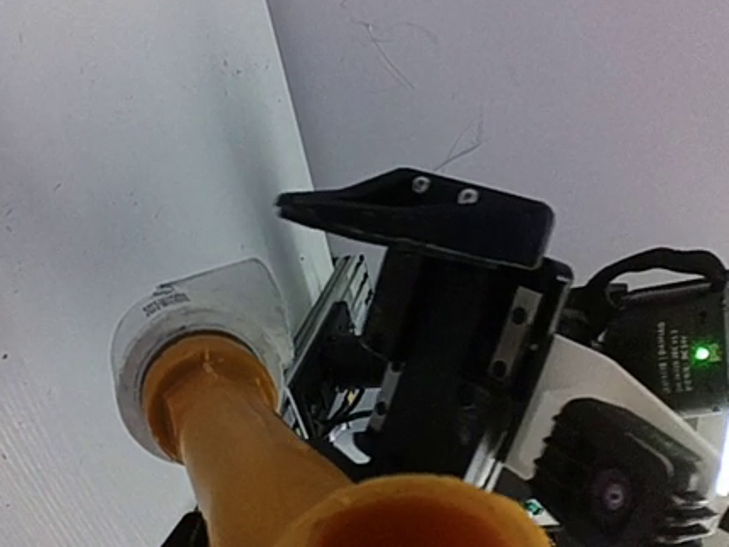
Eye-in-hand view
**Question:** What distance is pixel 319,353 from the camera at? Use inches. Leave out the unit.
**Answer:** 25.4

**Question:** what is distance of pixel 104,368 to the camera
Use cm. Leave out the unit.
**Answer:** 32.9

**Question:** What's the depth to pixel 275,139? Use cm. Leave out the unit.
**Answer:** 63.0

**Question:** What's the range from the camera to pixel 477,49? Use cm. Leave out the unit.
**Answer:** 65.1

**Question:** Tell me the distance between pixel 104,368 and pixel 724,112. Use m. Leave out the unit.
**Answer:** 0.727

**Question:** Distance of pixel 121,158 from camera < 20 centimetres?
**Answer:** no

